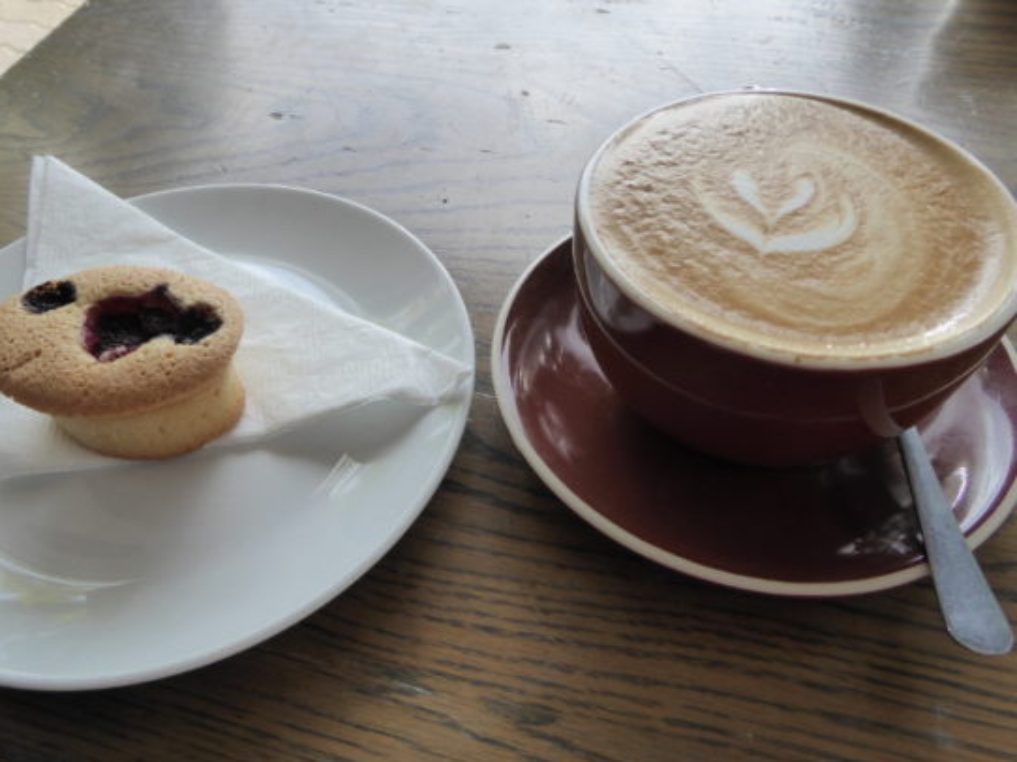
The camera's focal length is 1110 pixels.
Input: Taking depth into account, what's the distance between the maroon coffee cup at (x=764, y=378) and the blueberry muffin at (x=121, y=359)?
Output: 19.6 cm
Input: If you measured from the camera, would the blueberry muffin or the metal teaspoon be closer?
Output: the metal teaspoon
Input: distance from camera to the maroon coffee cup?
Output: 27.9 cm
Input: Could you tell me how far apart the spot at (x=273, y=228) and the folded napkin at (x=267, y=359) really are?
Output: 7.2 cm
